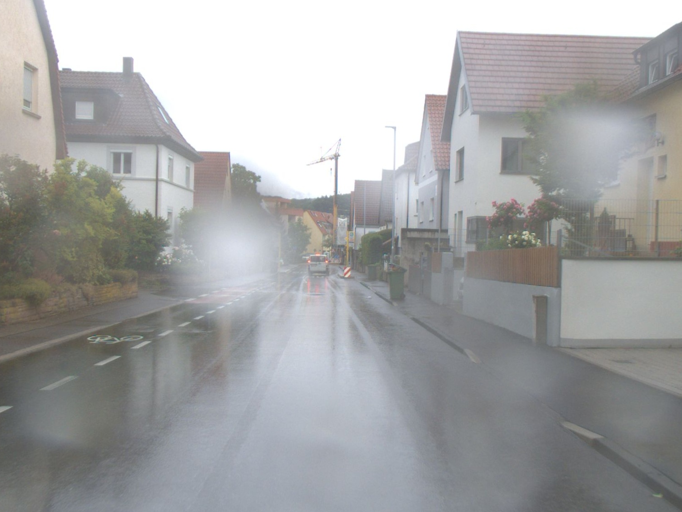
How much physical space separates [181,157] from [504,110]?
21211mm

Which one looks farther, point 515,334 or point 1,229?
point 1,229

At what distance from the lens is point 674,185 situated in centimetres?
1816

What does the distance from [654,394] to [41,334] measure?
11.0m

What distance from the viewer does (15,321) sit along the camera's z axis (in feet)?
49.6

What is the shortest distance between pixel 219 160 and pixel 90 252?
4240 cm

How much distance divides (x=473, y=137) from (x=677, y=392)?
73.8 feet

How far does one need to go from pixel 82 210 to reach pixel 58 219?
10.5 ft

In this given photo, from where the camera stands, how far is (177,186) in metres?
41.5

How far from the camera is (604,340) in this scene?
39.3 ft

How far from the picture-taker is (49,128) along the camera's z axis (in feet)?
75.3

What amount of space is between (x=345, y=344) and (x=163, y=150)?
24609 mm

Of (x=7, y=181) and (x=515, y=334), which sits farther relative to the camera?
(x=7, y=181)

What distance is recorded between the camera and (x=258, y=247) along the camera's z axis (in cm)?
7135

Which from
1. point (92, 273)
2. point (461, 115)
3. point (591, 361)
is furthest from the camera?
point (461, 115)

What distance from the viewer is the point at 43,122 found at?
2245 cm

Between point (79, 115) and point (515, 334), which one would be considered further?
point (79, 115)

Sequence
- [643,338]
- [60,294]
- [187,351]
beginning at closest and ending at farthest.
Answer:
[643,338], [60,294], [187,351]

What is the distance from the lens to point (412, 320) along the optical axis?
742 inches

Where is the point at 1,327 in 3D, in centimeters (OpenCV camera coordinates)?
(-677, 135, 1455)

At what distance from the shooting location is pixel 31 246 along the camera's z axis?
53.7 ft

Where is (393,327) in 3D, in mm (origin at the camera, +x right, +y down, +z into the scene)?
(1948, 2509, 27192)

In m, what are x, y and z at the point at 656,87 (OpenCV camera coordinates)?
(7.87, -4.01, 18.43)
